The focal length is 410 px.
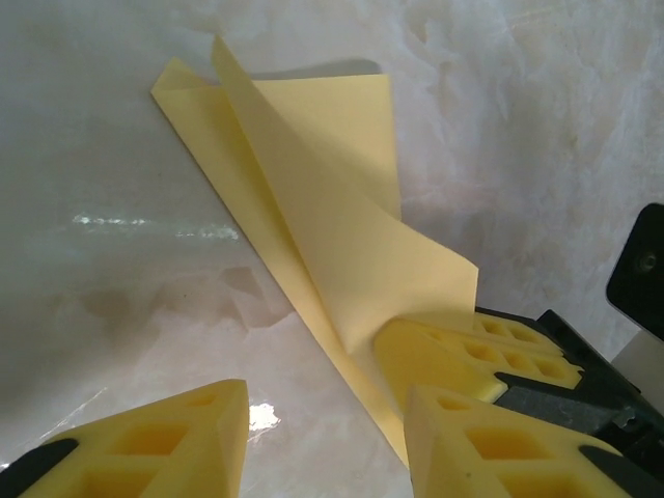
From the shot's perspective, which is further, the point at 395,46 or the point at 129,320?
the point at 395,46

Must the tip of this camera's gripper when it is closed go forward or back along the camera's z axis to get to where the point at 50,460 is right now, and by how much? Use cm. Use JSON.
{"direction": "back", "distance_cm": 3.5}

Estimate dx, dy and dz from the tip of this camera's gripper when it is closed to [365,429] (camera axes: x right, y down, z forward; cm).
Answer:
(1.6, 3.8, 7.3)

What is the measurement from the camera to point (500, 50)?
0.19 metres

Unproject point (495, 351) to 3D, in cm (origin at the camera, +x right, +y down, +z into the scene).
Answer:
(5.0, 2.9, 11.9)

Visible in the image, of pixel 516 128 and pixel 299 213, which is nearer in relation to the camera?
pixel 299 213

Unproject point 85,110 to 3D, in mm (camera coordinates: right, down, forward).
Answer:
(-55, -32, 92)

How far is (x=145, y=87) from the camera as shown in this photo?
99 mm

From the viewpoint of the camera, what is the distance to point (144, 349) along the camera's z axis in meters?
0.11

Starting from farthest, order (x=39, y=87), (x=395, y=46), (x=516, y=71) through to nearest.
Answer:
(x=516, y=71), (x=395, y=46), (x=39, y=87)

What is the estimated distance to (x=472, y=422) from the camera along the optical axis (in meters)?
0.07

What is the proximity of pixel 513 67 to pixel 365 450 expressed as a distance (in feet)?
0.62

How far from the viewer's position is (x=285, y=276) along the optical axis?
5.15 inches

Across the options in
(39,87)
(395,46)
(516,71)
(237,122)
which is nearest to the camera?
(39,87)

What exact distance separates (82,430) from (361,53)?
0.13m

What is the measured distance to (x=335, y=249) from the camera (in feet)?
0.40

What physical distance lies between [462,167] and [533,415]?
0.11 m

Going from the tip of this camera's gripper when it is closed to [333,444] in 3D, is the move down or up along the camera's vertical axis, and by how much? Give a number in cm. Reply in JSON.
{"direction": "down", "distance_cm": 4.0}

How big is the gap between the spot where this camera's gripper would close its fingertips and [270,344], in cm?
4.3

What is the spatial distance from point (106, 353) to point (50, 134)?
0.05 meters

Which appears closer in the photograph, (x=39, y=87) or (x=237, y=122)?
(x=39, y=87)

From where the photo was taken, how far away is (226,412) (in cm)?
7.6

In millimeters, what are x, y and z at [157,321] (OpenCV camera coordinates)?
(-45, 18, 109)

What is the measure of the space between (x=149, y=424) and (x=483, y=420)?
5.9 centimetres

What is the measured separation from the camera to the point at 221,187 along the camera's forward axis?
0.11 m

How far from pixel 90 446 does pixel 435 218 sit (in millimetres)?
148

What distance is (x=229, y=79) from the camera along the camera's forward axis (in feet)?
0.35
